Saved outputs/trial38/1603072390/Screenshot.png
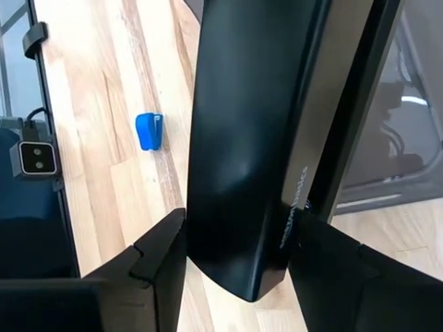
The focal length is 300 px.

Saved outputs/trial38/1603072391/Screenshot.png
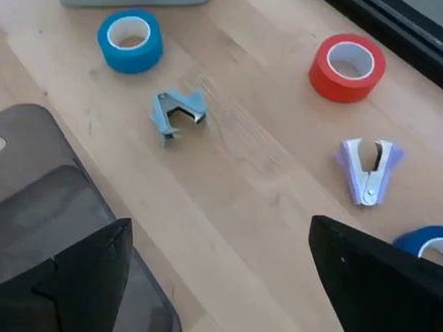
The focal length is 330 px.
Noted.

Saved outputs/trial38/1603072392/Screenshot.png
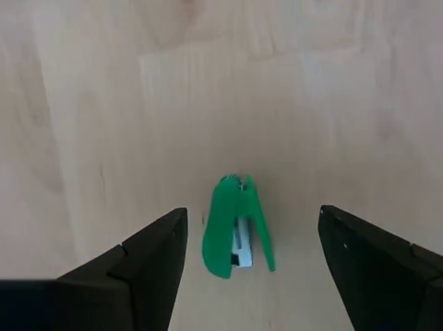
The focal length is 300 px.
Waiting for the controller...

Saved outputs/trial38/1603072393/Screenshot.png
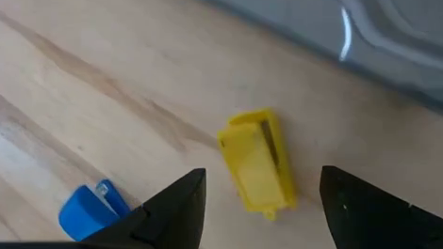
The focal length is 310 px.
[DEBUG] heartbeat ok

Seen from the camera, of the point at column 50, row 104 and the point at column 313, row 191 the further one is the point at column 50, row 104.
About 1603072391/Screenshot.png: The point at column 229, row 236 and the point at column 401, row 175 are 15.8 centimetres apart.
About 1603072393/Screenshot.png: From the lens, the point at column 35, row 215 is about 18.8 centimetres away.
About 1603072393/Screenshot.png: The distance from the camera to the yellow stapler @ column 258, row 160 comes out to 10.3 centimetres.
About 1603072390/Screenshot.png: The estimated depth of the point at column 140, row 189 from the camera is 33.0 centimetres.
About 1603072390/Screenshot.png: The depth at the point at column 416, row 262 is 21.0 centimetres.
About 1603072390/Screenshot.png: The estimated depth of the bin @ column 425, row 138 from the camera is 20.9 centimetres.
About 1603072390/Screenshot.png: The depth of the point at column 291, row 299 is 24.9 centimetres.
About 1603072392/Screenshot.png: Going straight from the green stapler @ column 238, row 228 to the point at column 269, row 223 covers 1.8 centimetres.
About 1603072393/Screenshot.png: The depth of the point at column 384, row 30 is 10.3 centimetres.
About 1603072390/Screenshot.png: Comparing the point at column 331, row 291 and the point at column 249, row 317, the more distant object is the point at column 249, row 317.
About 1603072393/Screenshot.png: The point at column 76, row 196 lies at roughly 14.1 centimetres from the camera.
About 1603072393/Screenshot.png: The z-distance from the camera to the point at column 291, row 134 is 11.8 centimetres.
